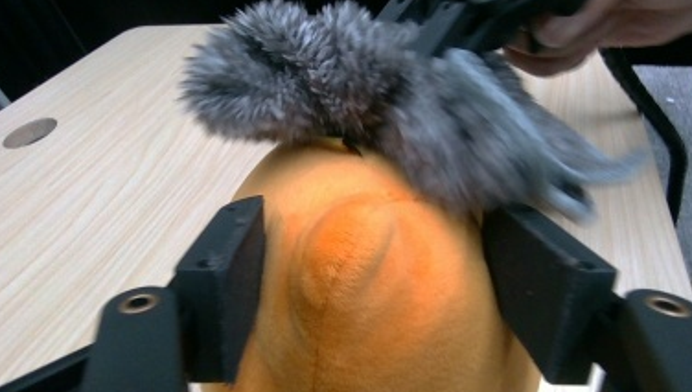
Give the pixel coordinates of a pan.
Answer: Can't see any pan.
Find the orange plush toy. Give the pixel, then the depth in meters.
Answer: (363, 289), 0.08 m
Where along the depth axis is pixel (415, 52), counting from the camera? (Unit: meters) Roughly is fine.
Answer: Approximately 0.11 m.
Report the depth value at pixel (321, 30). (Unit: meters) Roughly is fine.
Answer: Approximately 0.10 m.
